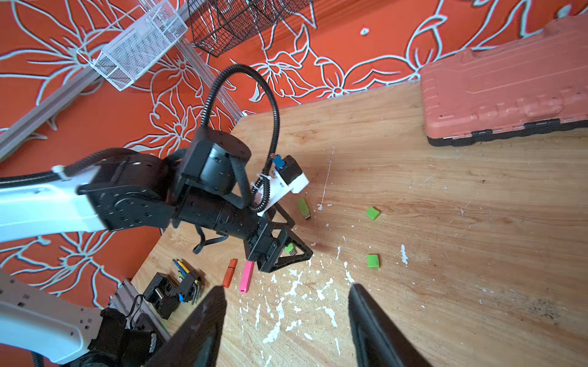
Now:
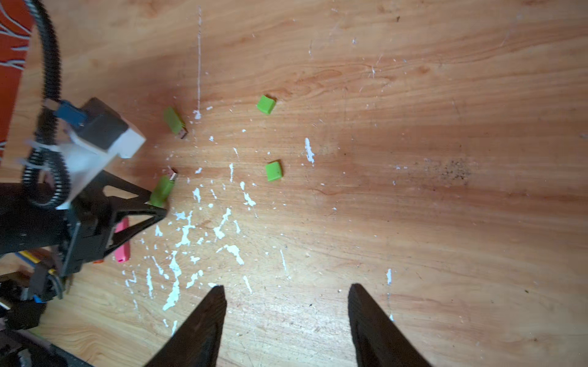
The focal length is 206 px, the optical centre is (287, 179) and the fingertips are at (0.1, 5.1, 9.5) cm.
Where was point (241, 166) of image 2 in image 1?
[347, 250]
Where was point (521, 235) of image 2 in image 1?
out of view
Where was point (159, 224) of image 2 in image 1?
[276, 274]
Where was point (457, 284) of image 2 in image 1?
out of view
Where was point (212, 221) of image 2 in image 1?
[317, 284]
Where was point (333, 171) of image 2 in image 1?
[423, 276]
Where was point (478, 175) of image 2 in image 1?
[569, 320]
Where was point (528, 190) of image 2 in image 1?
out of view
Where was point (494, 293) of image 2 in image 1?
out of view
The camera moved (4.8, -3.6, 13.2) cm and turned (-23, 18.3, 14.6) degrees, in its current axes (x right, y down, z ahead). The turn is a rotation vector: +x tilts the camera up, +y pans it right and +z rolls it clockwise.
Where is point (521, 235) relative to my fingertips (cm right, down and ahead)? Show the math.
Match in image 1: out of view, so can't triangulate
Depth ≈ 16.4 cm
Right of the camera ≈ 18.7 cm
Down from the camera ≈ 4.2 cm
Offset = (right, down, depth) − fingertips = (18.7, 4.2, 16.4) − (0.1, 5.1, 9.5) = (18.6, -0.9, 6.9) cm
If I closed now, would that point be between the fingertips? no
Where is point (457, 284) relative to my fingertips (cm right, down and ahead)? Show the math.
Match in image 1: out of view, so can't triangulate
Depth ≈ 17.3 cm
Right of the camera ≈ 14.3 cm
Down from the camera ≈ 8.3 cm
Offset = (right, down, depth) − fingertips = (14.3, 8.3, 17.3) − (0.1, 5.1, 9.5) = (14.2, 3.2, 7.8) cm
If I closed now, would that point be between the fingertips? no
